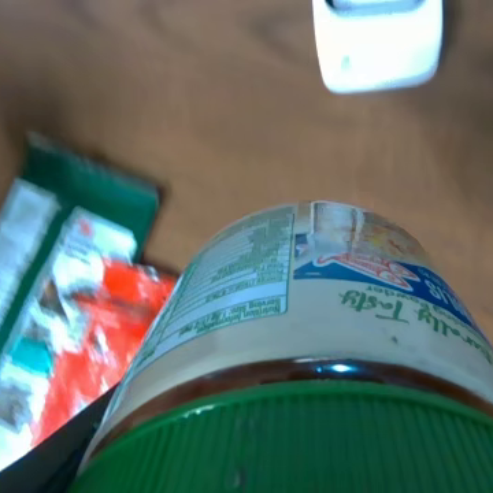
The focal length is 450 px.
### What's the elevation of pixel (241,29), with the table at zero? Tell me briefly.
Its height is 0.0 cm.

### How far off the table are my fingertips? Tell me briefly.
I'd estimate 24.9 cm.

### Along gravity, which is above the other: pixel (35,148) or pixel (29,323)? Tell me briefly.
It's pixel (29,323).

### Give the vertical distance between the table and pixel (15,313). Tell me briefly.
It's 2.0 cm up.

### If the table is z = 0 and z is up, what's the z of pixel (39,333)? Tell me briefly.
Its height is 2.2 cm.

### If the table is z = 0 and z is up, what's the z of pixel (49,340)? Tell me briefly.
It's 2.2 cm up.

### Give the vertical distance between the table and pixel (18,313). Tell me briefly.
Its height is 2.0 cm.

